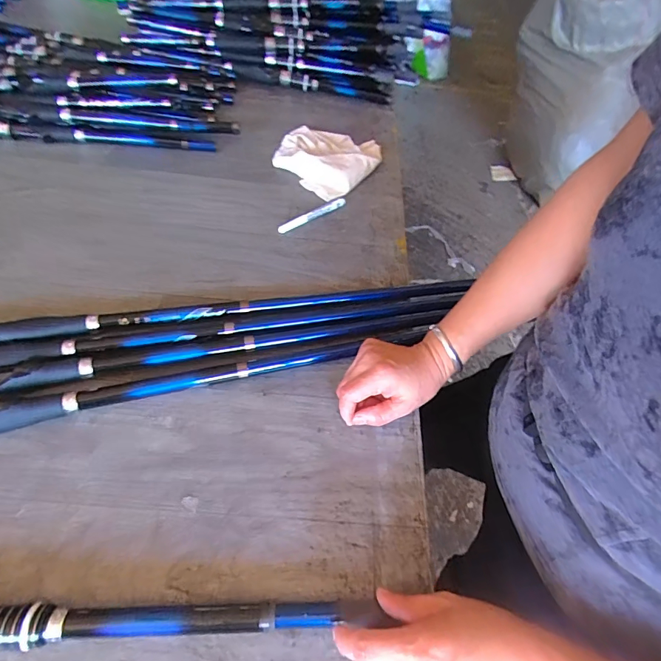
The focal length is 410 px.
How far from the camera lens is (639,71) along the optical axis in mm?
269

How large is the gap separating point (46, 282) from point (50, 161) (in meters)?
0.25

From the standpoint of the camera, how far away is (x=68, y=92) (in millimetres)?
652

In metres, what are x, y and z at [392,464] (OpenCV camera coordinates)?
(0.063, 0.136, 0.417)

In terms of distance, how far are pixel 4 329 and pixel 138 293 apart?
139 mm

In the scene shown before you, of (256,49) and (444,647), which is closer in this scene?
(444,647)

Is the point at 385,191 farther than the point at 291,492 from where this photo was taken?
Yes

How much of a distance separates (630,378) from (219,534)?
0.34 metres

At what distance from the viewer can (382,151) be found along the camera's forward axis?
0.72 metres

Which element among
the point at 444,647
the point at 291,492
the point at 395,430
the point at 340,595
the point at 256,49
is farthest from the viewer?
the point at 256,49

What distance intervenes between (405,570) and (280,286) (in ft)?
1.14

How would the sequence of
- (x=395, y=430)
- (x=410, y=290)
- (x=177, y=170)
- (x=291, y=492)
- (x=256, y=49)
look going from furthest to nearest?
(x=256, y=49) > (x=177, y=170) > (x=410, y=290) > (x=395, y=430) > (x=291, y=492)

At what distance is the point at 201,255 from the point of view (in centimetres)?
55.9

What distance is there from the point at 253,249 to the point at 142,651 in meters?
0.45

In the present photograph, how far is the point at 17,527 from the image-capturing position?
1.170 feet

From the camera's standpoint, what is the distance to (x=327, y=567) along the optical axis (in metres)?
0.36

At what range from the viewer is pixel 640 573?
26.6cm

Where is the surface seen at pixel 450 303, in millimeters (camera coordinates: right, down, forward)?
(156, -35, 536)

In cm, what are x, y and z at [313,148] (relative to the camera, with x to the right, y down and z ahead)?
(-3.0, -31.2, 70.6)

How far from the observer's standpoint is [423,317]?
52.0 cm

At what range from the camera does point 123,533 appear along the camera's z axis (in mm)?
361

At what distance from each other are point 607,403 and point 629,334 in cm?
4.8

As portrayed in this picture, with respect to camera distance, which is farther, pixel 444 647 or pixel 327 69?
pixel 327 69
